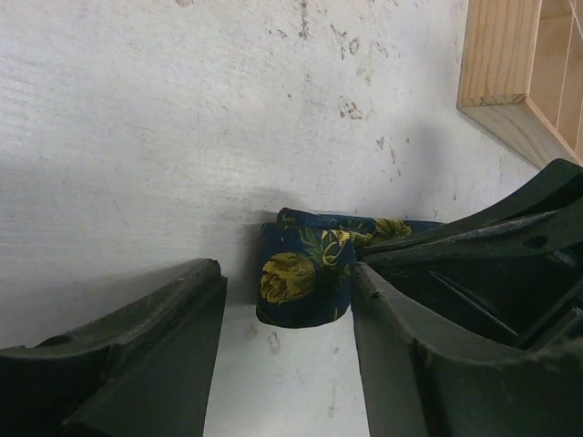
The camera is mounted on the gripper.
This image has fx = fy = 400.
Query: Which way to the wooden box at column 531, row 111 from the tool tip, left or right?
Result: right
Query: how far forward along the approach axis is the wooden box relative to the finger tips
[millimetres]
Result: approximately 167 mm
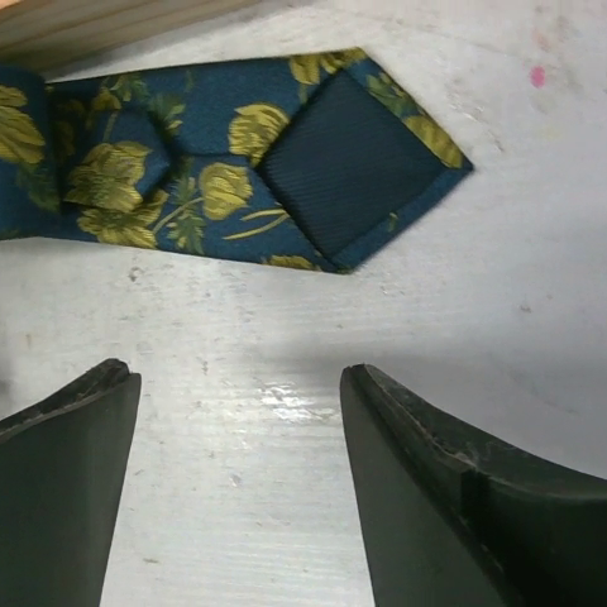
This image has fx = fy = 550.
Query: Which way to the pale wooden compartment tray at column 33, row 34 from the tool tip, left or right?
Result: left
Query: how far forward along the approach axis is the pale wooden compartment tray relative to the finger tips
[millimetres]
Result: approximately 103 mm
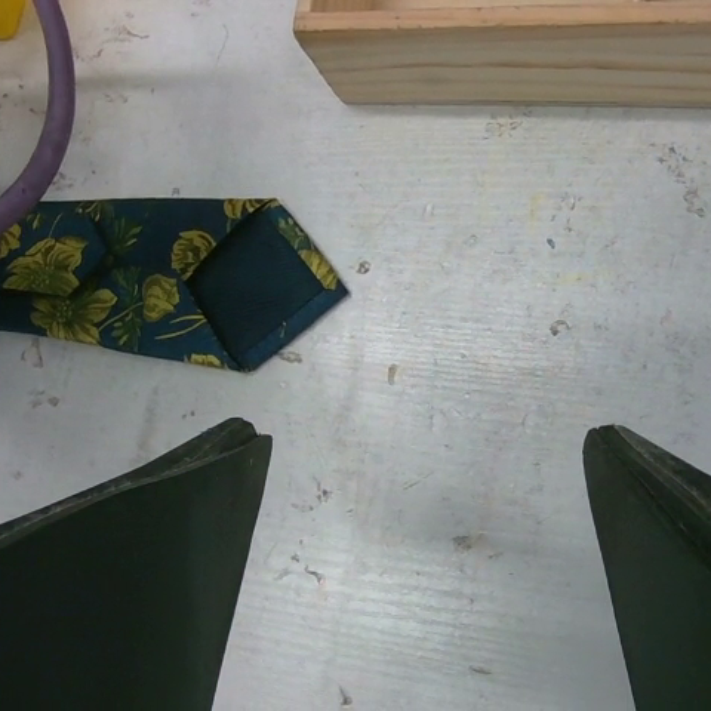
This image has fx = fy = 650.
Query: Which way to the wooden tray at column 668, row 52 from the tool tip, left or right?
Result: right
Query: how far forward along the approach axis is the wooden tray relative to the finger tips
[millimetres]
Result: approximately 117 mm
